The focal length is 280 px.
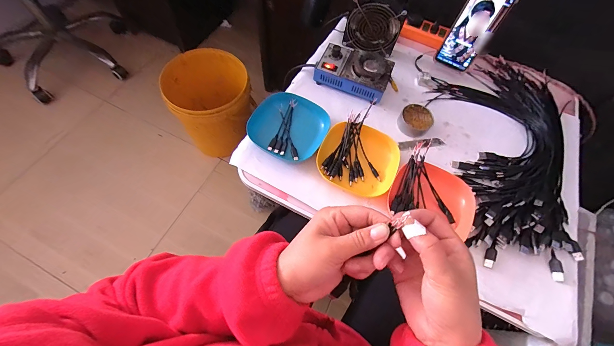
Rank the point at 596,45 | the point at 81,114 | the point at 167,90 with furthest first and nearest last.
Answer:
1. the point at 81,114
2. the point at 167,90
3. the point at 596,45

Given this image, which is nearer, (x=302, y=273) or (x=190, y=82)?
(x=302, y=273)

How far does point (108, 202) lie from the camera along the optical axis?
1.023 m

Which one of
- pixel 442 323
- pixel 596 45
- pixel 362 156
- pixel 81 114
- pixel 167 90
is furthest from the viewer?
pixel 81 114

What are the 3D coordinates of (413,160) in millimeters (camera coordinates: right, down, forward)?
(190, -23, 488)

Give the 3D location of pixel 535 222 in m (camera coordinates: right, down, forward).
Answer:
(0.376, 0.081, 0.453)

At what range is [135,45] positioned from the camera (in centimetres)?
127.0

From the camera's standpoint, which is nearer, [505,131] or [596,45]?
[505,131]

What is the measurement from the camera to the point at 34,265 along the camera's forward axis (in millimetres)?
908

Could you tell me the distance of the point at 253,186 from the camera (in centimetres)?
47.9

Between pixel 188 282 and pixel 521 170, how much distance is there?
1.933ft

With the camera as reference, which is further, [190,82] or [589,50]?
[190,82]

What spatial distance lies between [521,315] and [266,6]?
1006 millimetres

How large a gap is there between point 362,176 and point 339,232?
24.1 centimetres

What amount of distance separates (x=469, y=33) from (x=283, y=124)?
42.7 centimetres

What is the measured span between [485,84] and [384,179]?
36.3 cm

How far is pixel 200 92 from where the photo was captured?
107.3 cm

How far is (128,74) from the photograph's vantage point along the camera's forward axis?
1.243 m

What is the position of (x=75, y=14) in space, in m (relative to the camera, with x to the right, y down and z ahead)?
(-1.213, -0.830, 1.444)

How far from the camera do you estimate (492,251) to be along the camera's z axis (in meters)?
0.450

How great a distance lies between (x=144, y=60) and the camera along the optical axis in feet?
4.191

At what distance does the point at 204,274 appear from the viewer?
11.36 inches

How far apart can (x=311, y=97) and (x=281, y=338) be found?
462mm
